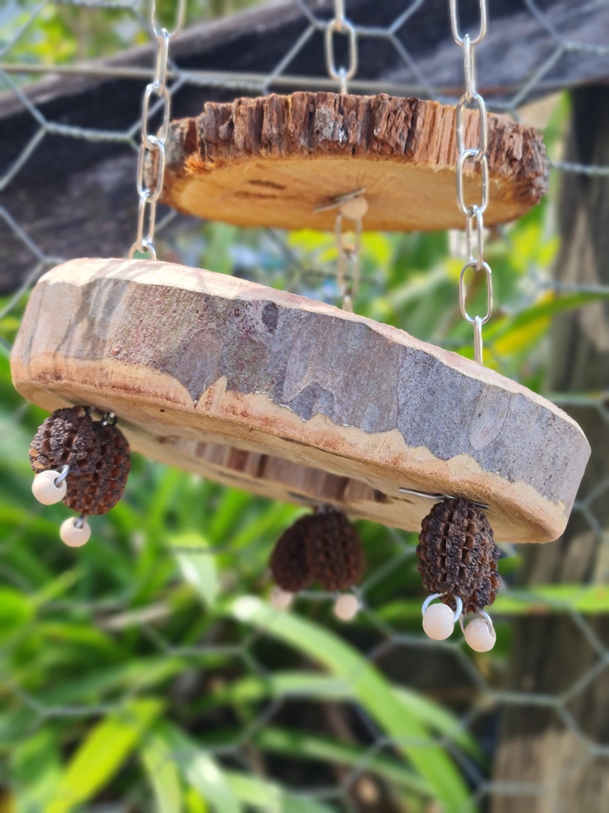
### what length is the brown seed pod at (459, 555)
[A] 3cm
[B] 6cm
[C] 11cm
[A] 3cm

### what's the real distance the round wood slice at (296, 393) to the brown seed pod at (459, 555)
[A] 3cm
[B] 7cm
[B] 7cm

### To pick up the brown seed pod at (459, 555), how wide is it across?
[A] 1cm
[B] 4cm
[C] 2cm
[C] 2cm

### Say the depth of the brown seed pod at (459, 555).
[A] 34cm
[B] 23cm
[C] 49cm
[D] 71cm
[A] 34cm

### At what distance from the camera does the round wood slice at (296, 393) appear?
[A] 48cm
[B] 32cm
[C] 72cm
[B] 32cm

